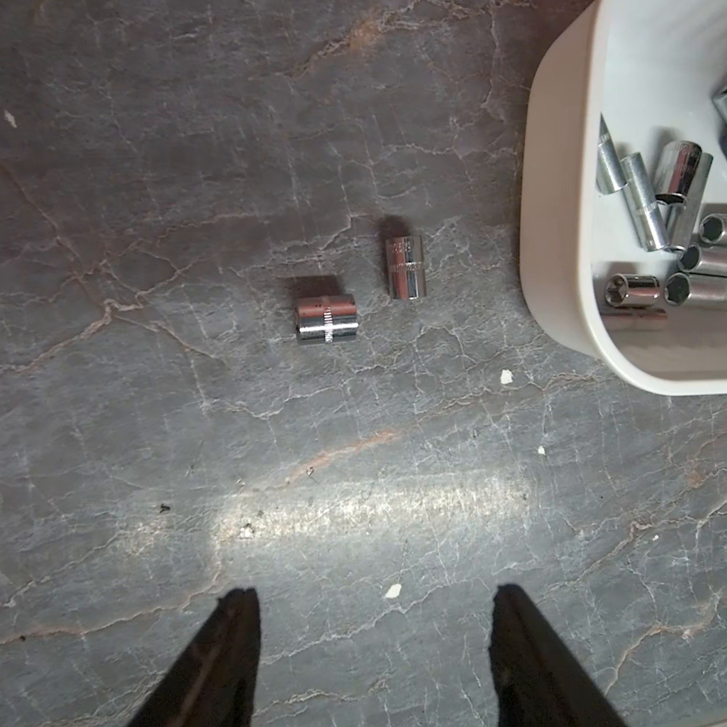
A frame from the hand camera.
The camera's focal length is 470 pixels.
**Which is it in the photo: is the white storage box @ (721,4) up or down from the slim socket @ (646,217)?**
Up.

**What direction should the gripper shift laterally to get closer to the white storage box @ (721,4)?**
Right.

**If the goal is clearance from the slim socket @ (646,217), is the correct sideways move for the gripper right or left?**
Left.

